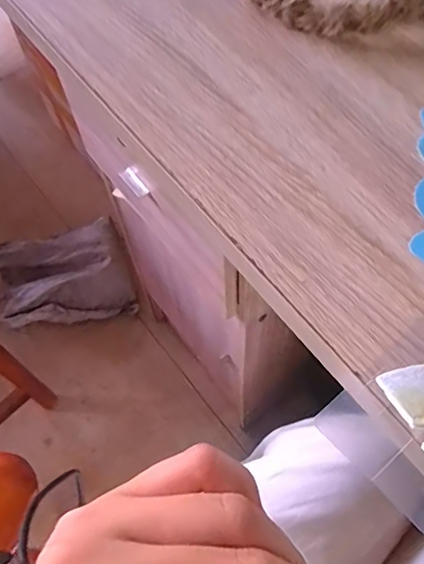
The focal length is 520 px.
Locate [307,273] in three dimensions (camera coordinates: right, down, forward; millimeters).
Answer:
(56, -5, 299)

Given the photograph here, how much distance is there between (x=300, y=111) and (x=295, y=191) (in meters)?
0.067

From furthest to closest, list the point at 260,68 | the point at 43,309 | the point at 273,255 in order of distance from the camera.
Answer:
the point at 43,309, the point at 260,68, the point at 273,255

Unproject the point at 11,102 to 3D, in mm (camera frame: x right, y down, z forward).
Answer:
(-533, -479, 1524)

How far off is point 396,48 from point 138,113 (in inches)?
7.67

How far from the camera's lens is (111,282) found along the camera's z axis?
1.075 metres

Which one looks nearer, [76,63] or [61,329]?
[76,63]

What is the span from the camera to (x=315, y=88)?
0.371 meters

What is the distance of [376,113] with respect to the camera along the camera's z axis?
35.9cm

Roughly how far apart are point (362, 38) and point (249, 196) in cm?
16.0

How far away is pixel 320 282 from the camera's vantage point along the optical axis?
29.7cm

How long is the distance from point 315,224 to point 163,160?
104mm

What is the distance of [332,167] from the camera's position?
0.337 metres

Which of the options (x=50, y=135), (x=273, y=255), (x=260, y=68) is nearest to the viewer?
(x=273, y=255)

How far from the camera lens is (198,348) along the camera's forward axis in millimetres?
871

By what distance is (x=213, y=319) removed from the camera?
687mm

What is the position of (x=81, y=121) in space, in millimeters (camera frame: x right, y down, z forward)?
(-136, -168, 590)

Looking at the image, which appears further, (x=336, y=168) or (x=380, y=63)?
(x=380, y=63)

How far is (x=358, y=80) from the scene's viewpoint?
1.234 ft

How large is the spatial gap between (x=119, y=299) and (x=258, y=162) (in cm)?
77.3

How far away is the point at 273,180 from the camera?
1.092 ft

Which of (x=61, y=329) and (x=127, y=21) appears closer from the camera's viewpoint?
(x=127, y=21)

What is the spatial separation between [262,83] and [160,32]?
90 millimetres
